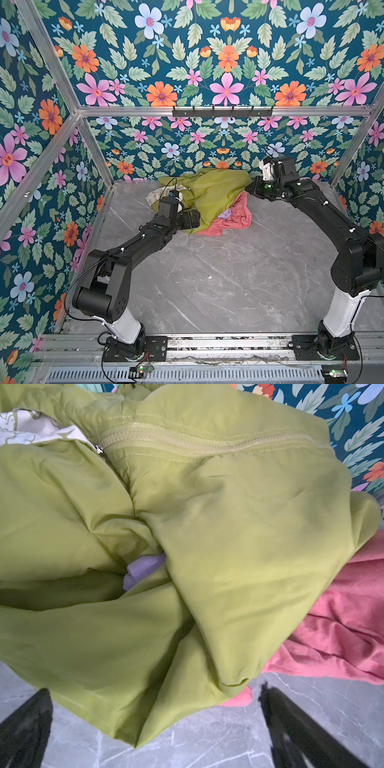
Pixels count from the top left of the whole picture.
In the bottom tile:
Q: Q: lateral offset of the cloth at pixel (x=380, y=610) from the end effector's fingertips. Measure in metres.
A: 0.191 metres right
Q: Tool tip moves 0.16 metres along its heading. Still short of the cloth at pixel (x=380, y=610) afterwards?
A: no
